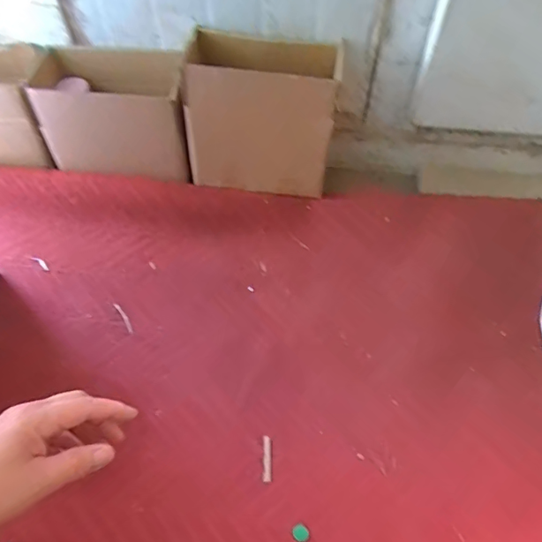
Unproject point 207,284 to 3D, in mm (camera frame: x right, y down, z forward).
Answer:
(-122, 26, 934)

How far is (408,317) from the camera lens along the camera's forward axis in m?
0.90

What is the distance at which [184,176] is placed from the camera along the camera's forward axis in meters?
0.99

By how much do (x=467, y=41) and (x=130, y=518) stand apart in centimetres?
89.5

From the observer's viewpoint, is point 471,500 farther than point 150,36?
No

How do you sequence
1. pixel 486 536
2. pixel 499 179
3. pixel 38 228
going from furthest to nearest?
pixel 499 179, pixel 38 228, pixel 486 536

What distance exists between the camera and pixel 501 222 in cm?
94.2

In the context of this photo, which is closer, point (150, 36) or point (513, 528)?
point (513, 528)

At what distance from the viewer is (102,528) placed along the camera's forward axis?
681 mm

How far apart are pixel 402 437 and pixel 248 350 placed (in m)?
0.29

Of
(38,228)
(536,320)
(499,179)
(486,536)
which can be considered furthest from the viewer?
(499,179)

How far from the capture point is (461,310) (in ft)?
2.94

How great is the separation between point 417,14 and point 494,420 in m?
0.68

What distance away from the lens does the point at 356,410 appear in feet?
2.63

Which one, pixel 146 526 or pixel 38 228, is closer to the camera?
pixel 146 526

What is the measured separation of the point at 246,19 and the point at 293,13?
0.09 metres

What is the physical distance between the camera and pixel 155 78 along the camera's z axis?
107.3 centimetres

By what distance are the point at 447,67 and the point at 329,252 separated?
15.07 inches

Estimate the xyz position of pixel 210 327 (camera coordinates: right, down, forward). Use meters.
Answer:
(-0.109, 0.101, 0.886)

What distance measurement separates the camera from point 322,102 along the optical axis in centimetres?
83.2

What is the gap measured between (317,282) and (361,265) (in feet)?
0.31

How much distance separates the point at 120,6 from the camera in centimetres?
91.4

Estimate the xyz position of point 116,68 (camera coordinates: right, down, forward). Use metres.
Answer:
(-0.320, -0.418, 1.012)
